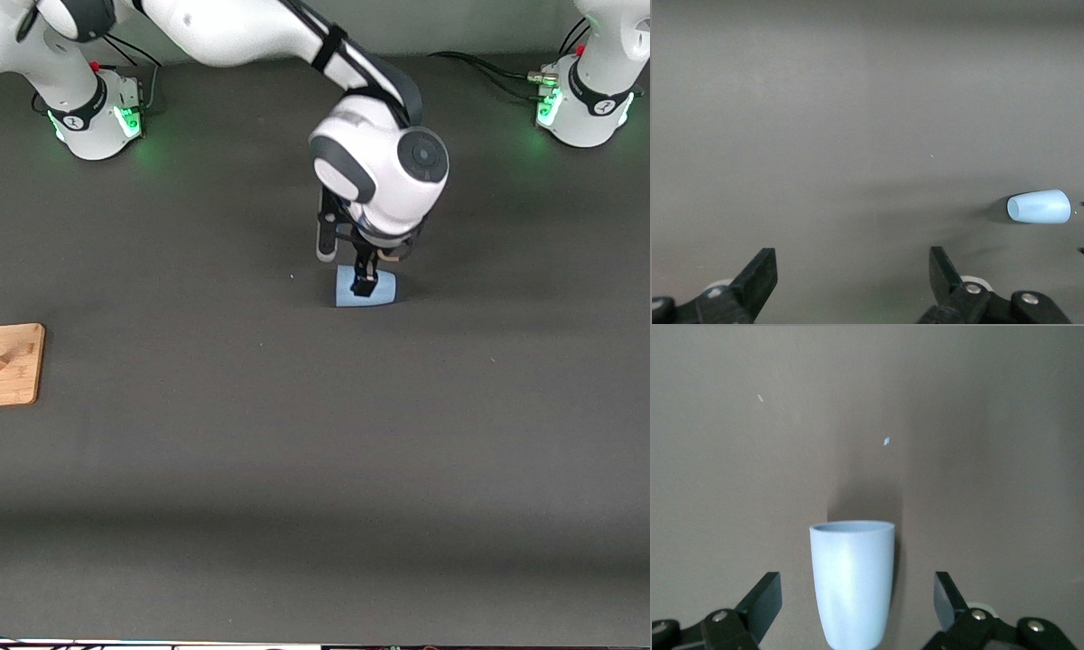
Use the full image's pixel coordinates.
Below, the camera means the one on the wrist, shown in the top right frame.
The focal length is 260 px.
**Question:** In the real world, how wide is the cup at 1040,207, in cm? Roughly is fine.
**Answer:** 7 centimeters

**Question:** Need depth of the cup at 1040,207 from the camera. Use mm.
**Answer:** 567 millimeters

